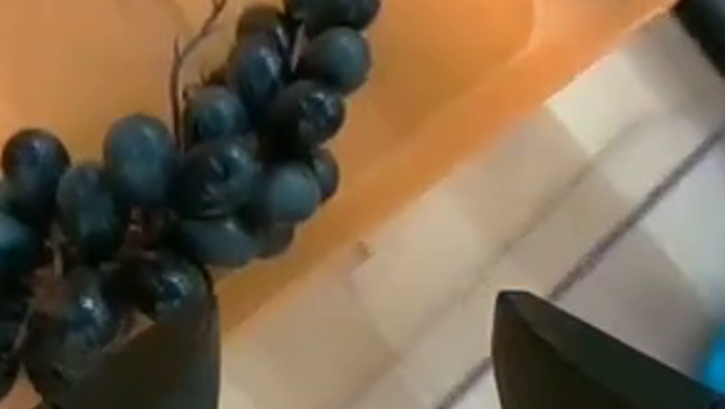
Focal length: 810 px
Query: Which one's further back, the surface at (566, 317) or the surface at (599, 71)?
Result: the surface at (599, 71)
Query: Estimate how far from the lens the surface at (387, 188) is.
Result: 249 millimeters
Query: The surface at (449, 345): less than 500 millimeters from camera?
Result: yes
Query: From where this photo was taken, how far away is the surface at (487, 48)?
Result: 259 millimeters
Query: Say whether the surface at (658, 51) is located less than 400 millimeters from the camera that shot this.
Result: yes
Query: How far apart, point to point, are the surface at (449, 345) and the surface at (452, 53)?
Result: 91 millimeters
Query: How far away from the viewer does the surface at (452, 53) sit?
Result: 257 millimeters
